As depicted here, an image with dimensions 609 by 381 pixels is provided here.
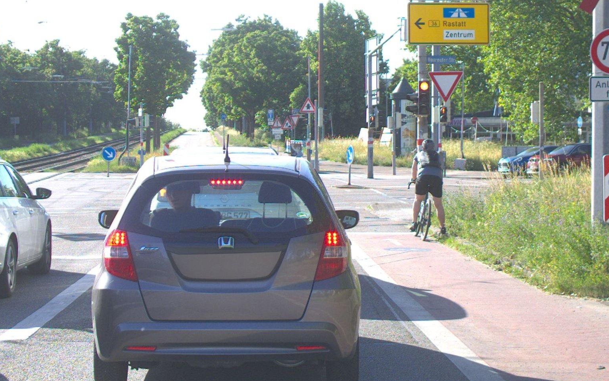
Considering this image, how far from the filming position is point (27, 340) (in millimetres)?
10859

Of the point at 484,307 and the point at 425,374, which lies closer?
the point at 425,374

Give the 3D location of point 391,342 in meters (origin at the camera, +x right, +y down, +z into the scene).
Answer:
(0.71, 1.23, 11.13)

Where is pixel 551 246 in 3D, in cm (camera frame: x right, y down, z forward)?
(294, 66, 1635)

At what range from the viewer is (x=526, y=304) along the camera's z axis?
46.3 feet

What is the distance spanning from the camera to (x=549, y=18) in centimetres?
7706

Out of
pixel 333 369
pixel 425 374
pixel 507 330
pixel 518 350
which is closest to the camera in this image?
pixel 333 369

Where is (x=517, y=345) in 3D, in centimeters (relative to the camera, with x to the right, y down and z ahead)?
(170, 123, 1095)

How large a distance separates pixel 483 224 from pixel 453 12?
471 inches

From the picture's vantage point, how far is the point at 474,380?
925cm

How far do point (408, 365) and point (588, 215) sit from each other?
853 centimetres

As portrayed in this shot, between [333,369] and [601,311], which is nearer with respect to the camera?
[333,369]

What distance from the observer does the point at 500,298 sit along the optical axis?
14.6 m

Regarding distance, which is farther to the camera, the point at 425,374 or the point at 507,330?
the point at 507,330

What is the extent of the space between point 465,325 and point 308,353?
14.4ft

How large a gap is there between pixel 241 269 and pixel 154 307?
0.56 m

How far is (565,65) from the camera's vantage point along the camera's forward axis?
255 ft

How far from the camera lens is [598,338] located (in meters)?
11.4

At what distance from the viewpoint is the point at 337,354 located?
8.16 metres

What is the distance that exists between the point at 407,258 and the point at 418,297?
4.85m

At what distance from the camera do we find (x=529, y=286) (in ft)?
52.1

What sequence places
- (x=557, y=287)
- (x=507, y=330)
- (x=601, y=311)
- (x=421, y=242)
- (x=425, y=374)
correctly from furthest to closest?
(x=421, y=242) → (x=557, y=287) → (x=601, y=311) → (x=507, y=330) → (x=425, y=374)

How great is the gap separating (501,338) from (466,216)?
13.5 meters
